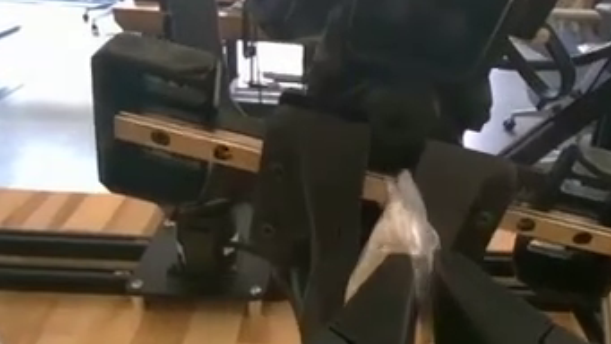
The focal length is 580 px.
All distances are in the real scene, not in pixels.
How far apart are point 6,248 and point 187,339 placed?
9.00 inches

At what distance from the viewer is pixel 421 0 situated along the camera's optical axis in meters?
0.161

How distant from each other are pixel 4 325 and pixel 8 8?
174.24 inches

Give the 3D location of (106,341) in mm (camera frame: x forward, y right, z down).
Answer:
(509, -165, 142)

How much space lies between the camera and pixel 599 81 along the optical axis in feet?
1.460

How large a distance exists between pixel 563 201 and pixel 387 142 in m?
0.063

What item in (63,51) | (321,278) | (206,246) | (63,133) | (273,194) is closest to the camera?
(321,278)

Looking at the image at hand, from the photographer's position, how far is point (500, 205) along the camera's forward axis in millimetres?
163

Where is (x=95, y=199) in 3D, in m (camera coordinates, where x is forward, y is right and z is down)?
(0.723, -0.246, 0.033)

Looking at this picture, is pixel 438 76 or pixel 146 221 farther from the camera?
pixel 146 221

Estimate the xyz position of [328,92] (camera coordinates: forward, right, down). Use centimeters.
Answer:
(18.3, 0.8, -2.5)

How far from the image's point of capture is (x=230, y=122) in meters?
0.190

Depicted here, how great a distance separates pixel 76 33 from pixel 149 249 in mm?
4274

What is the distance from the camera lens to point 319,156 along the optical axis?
0.531 feet

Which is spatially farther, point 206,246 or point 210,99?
point 206,246

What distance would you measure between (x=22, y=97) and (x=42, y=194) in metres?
2.982

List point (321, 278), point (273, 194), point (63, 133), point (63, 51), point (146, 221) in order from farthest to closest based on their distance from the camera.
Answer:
point (63, 51) > point (63, 133) > point (146, 221) > point (273, 194) > point (321, 278)

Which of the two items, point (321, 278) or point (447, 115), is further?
point (447, 115)

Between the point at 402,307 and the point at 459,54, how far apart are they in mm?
113

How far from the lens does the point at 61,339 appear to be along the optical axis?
51.2cm

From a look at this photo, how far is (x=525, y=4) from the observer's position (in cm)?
16.3

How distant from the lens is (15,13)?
4.348 m

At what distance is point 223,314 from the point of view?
539 mm
